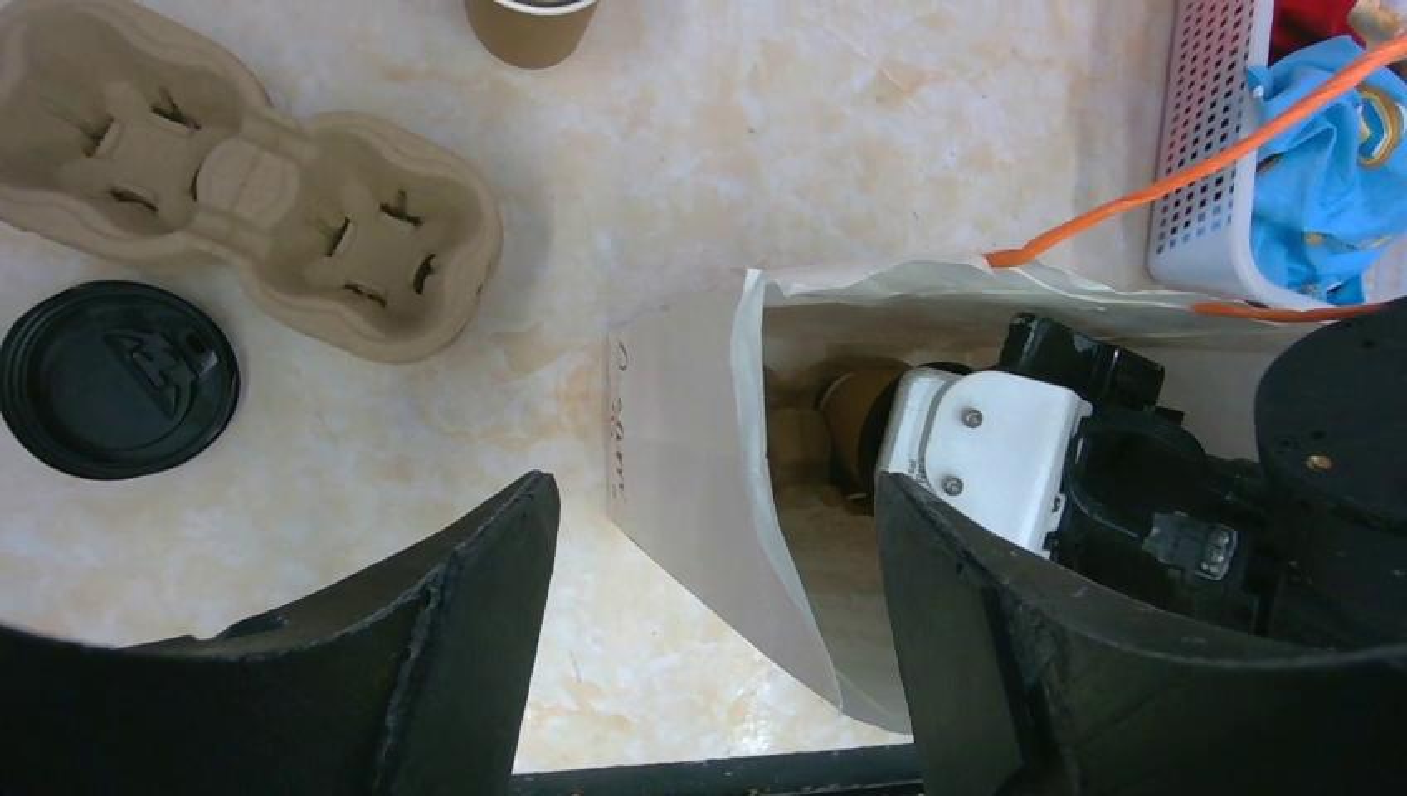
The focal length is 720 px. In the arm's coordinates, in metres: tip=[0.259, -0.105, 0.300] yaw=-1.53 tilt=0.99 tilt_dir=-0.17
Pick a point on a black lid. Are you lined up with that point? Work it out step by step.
Black lid: at (120, 372)
Where the gripper would land, going straight down: (566, 473)
Offset right in the picture ≈ -0.216 m
Offset up in the picture ≈ 0.048 m
Picture right, in the arm's axes = (cos(yaw), sin(yaw)) = (cos(-1.53), sin(-1.53)) = (0.041, -0.999)
Picture up, in the arm's axes = (-sin(yaw), cos(yaw)) = (0.999, 0.041)
Move = offset right * picture right + offset up * picture up = -0.216 * (0.041, -0.999) + 0.048 * (0.999, 0.041) = (0.039, 0.218) m
New position = tip + move = (0.259, -0.105) + (0.039, 0.218) = (0.298, 0.113) m
Distance to move = sqrt(0.039^2 + 0.218^2) = 0.221 m
Lined up (within 0.02 m)? 0.221 >= 0.02, so no
